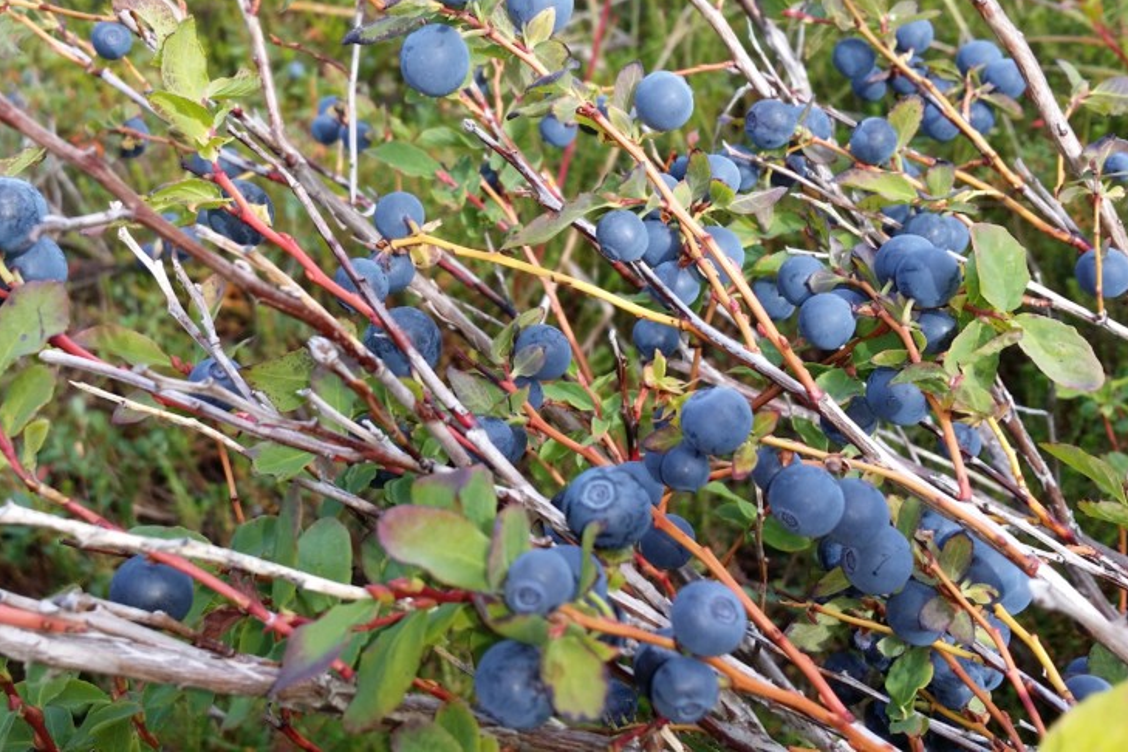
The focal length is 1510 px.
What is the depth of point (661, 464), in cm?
15.6
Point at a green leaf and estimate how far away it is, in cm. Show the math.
Pixel: (387, 672)
Endpoints: (353, 732), (420, 611)
Apparent size = √((420 - 353)² + (732 - 611)²) = 138 px
True size ≈ 1.2 cm
Depth = focal length · true size / apparent size = 1510 · 1.2 / 138 = 13.1 cm
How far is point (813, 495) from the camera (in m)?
0.147
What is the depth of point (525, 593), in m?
0.122
